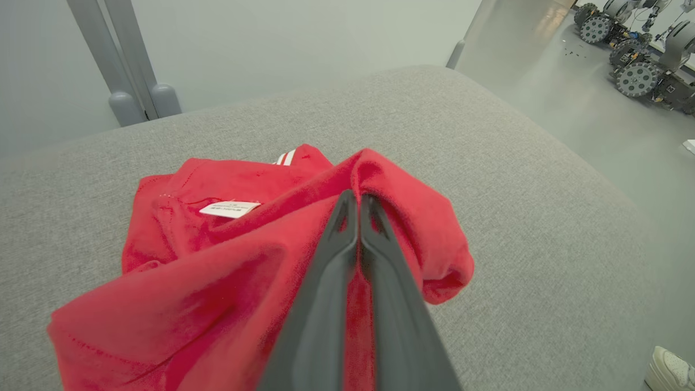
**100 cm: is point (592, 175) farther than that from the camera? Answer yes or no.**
No.

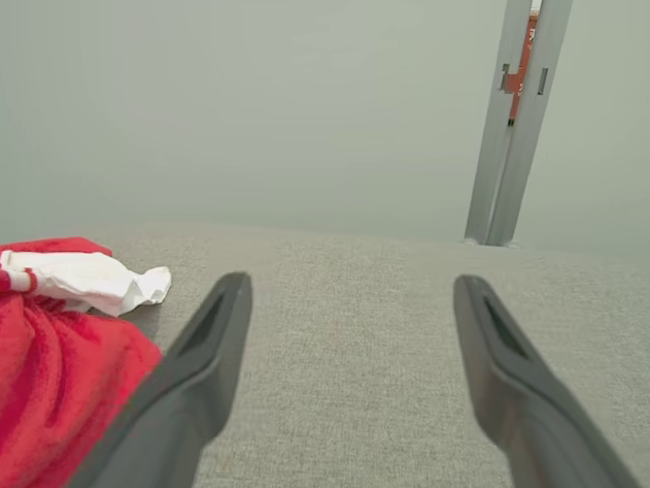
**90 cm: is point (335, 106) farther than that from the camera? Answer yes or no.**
No.

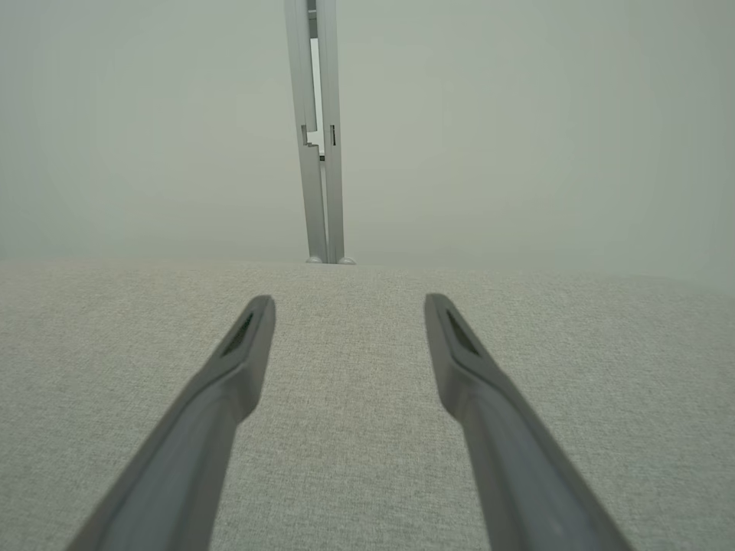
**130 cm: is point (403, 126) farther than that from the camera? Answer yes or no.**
No.

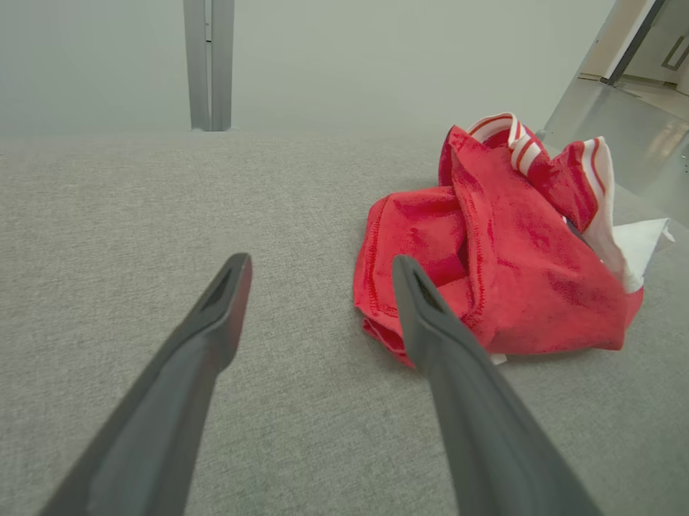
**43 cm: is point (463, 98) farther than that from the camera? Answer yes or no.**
Yes.

